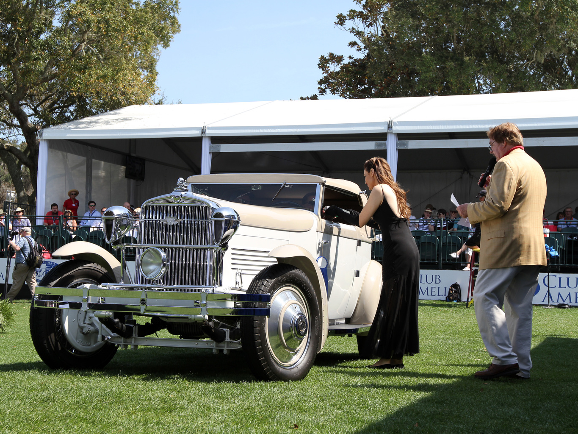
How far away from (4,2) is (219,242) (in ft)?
50.4

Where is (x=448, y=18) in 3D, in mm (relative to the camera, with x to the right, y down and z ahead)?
(5967, -7437, 23305)

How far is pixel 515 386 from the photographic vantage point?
14.4ft

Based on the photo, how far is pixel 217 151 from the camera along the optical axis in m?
15.1

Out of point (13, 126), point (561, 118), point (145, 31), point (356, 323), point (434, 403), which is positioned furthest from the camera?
point (13, 126)

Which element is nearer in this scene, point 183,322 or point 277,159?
point 183,322

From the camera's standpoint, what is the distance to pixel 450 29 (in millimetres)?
23448

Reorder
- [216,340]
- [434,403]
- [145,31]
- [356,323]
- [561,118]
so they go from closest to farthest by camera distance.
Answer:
[434,403], [216,340], [356,323], [561,118], [145,31]

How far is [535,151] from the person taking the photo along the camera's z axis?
18.1 m

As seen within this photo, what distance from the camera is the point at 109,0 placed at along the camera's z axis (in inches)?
690

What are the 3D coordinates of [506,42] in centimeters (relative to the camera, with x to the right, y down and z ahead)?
(811, -651, 2319)

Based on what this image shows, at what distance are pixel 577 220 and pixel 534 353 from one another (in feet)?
22.8

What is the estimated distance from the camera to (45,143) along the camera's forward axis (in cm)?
1632

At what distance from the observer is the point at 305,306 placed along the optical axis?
16.3 ft

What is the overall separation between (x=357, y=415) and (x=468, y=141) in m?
11.4

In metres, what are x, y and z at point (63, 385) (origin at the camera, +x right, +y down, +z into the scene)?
(-1.57, 1.18, 4.29)

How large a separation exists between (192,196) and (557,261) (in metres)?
9.49

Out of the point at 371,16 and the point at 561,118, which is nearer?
the point at 561,118

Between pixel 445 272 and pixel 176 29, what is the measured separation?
14.2m

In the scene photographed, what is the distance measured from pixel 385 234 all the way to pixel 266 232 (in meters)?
1.09

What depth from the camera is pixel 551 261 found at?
1208 cm

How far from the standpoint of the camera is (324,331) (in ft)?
16.7

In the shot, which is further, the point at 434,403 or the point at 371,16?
the point at 371,16
